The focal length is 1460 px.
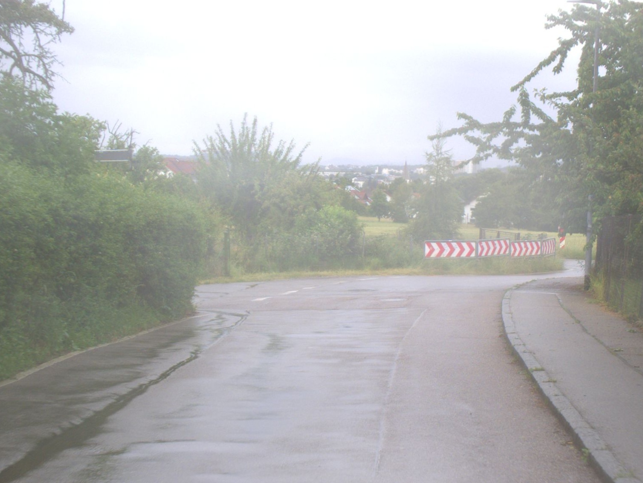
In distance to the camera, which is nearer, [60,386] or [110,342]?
[60,386]

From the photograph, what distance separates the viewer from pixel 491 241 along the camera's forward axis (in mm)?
52414

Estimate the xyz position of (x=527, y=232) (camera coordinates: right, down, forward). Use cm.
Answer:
(776, -34, 5512)

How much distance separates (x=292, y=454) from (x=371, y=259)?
1616 inches

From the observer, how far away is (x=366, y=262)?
50.4 m

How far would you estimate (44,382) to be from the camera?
43.2 ft

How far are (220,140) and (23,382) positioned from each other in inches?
2241

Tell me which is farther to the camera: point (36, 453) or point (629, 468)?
point (36, 453)

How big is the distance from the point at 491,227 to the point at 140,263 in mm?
34213

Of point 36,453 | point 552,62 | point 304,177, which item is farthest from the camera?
point 304,177

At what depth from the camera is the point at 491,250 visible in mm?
52429

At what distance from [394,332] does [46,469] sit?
12.0 meters

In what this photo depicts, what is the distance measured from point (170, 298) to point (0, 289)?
28.9 ft

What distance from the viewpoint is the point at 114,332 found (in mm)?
17525

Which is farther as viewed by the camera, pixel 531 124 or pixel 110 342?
pixel 531 124

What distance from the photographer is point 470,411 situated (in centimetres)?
1173

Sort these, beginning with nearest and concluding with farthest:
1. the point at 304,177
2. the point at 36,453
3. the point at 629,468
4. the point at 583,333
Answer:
the point at 629,468 → the point at 36,453 → the point at 583,333 → the point at 304,177

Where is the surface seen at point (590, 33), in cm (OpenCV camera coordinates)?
(607, -464, 3295)

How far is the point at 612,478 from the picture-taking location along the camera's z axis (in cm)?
827

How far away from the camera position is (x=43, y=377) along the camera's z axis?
1319 cm

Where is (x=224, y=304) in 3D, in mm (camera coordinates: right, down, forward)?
(-1948, 1262, 29461)

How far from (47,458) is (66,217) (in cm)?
639

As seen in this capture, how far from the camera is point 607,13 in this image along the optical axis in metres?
30.5
